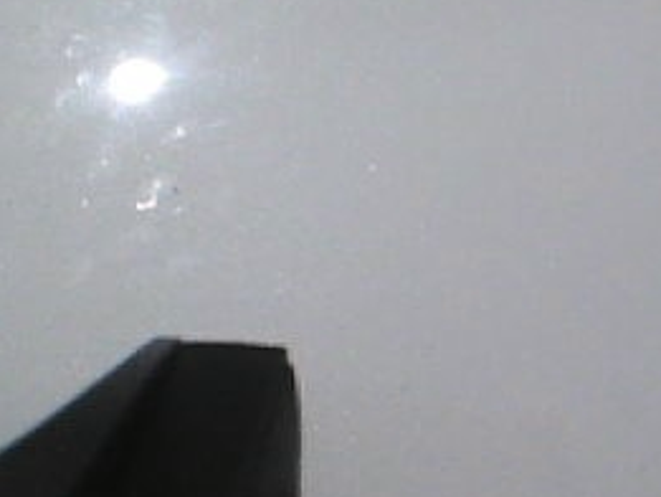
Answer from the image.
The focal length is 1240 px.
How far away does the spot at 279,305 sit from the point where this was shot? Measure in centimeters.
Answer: 35.8 centimeters
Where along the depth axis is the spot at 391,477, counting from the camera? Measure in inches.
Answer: 13.3 inches
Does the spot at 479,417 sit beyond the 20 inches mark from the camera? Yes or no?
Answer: no
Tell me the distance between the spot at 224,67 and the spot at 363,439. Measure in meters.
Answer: 0.121 meters
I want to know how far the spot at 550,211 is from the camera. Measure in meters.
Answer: 0.349 meters
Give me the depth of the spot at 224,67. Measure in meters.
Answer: 0.384 meters
